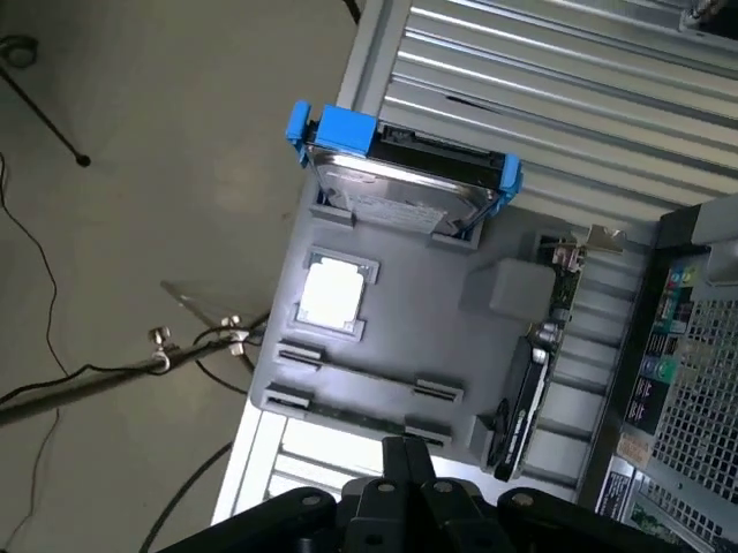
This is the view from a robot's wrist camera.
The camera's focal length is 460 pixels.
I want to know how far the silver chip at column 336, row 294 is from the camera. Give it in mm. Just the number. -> 348
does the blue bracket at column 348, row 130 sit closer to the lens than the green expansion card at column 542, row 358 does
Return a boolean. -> true
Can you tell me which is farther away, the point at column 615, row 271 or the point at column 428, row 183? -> point at column 615, row 271
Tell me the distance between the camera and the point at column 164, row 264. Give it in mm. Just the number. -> 1237
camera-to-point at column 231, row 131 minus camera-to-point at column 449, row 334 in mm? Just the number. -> 890
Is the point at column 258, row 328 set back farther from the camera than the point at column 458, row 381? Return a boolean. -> true
